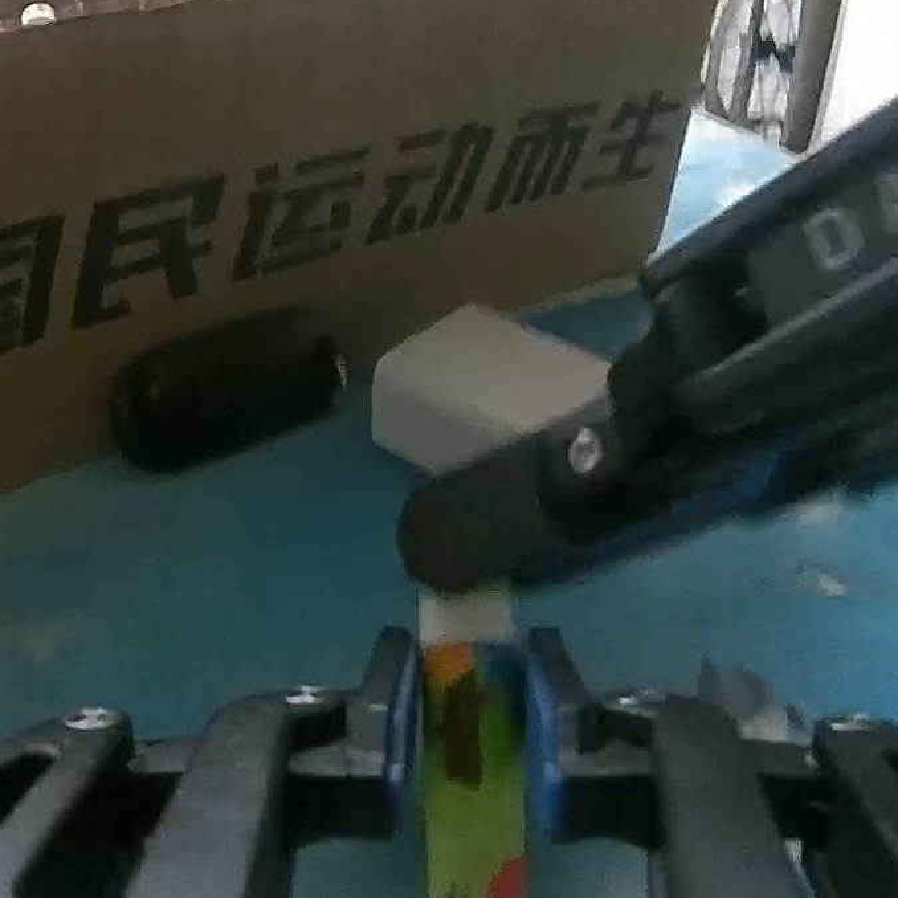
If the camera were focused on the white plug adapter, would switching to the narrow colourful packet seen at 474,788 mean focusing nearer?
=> yes
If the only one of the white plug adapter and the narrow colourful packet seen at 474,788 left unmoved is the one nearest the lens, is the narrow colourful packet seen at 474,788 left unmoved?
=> yes
